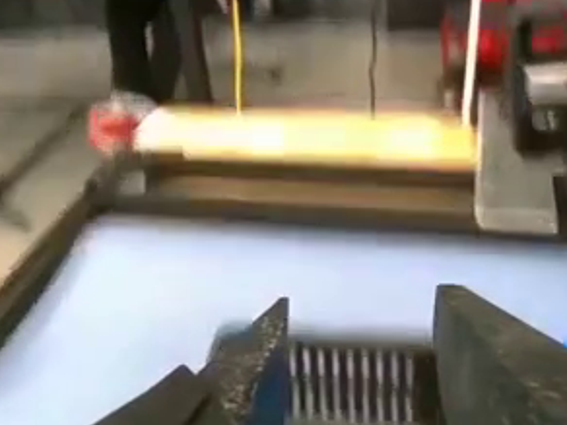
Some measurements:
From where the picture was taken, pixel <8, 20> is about 345 centimetres away.
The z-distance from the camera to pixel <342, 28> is 299 centimetres.
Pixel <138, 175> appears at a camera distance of 50 centimetres.
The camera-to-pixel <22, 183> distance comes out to 217 centimetres.
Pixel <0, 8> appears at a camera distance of 342 centimetres.
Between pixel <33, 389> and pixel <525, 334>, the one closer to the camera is pixel <525, 334>.
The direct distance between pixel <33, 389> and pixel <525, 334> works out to 33 centimetres.
